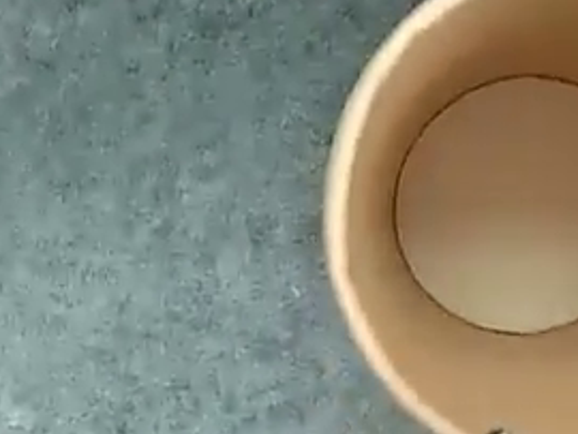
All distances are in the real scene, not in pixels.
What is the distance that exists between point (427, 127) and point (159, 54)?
4.4cm

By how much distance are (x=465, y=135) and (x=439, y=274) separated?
0.91 inches

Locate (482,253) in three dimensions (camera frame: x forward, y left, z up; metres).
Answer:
(0.163, -0.032, -0.006)

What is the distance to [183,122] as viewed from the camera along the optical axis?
158 millimetres

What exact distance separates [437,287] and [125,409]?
0.191 ft

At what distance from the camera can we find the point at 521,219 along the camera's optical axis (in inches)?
6.39

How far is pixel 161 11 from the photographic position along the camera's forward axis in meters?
0.155

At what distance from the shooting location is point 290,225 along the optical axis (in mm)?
161

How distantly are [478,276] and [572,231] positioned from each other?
0.055ft

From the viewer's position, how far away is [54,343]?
164mm

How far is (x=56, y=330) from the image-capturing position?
164 mm

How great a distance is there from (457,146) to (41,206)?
0.069 m

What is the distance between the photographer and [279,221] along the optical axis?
16.0cm

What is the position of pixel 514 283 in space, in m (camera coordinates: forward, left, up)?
(0.164, -0.038, -0.011)

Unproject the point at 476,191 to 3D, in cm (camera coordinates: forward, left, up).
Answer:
(16.2, -3.1, 0.4)

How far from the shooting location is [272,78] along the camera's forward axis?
6.17 inches

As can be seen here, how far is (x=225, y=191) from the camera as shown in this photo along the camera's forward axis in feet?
0.524

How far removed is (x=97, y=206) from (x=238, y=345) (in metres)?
0.033
